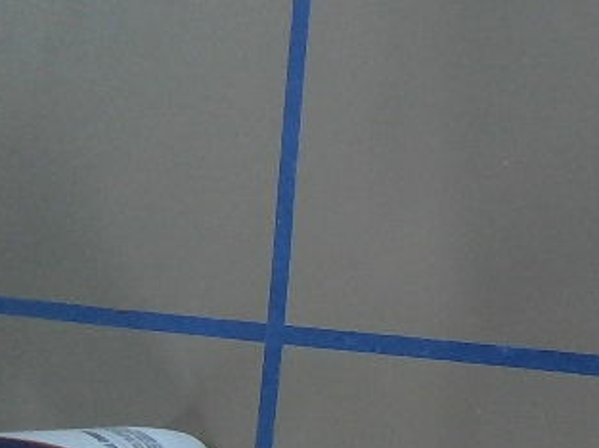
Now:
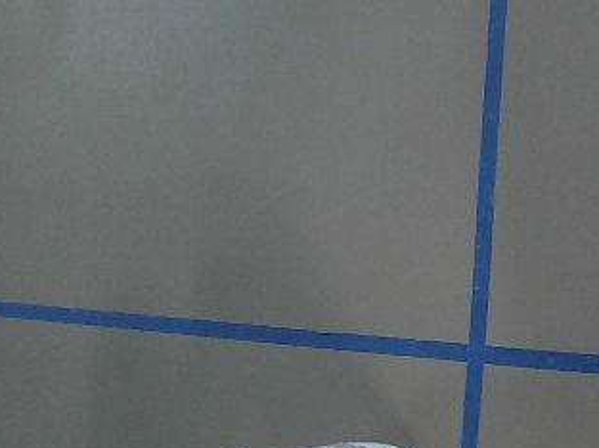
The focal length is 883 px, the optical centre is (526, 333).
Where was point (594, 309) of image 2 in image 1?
[391, 290]
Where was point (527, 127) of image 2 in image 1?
[329, 97]
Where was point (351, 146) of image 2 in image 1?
[152, 112]
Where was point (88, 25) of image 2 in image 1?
out of view
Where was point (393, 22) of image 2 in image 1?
out of view
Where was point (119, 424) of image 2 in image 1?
out of view
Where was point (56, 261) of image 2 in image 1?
out of view
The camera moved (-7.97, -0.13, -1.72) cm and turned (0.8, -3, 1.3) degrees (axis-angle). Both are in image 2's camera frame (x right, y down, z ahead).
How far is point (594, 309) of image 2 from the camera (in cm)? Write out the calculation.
Match in image 1: (391, 290)
Lens distortion: small
With the camera's turn undone = (391, 290) rotated by (-0.8, 3, -1.3) degrees = (437, 305)
Disparity in x = 437 - 594 = -157 px
Pixels from centre = 437 - 526 = -89 px
Depth = (focal length · move right - pixels from centre · move ahead) / disparity = (883 · (-7.97) - (-89) · (-1.72)) / (-157) = (-7037.51 - 153.08) / (-157) = -7190.59 / (-157) = 45.8 cm
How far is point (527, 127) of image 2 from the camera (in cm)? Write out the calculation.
Match in image 1: (329, 97)
Lens distortion: small
With the camera's turn undone = (329, 97) rotated by (-0.8, 3, -1.3) degrees = (373, 116)
Disparity in x = 373 - 527 = -154 px
Pixels from centre = 373 - 526 = -153 px
Depth = (focal length · move right - pixels from centre · move ahead) / disparity = (883 · (-7.97) - (-153) · (-1.72)) / (-154) = (-7037.51 - 263.16) / (-154) = -7300.67 / (-154) = 47.4 cm
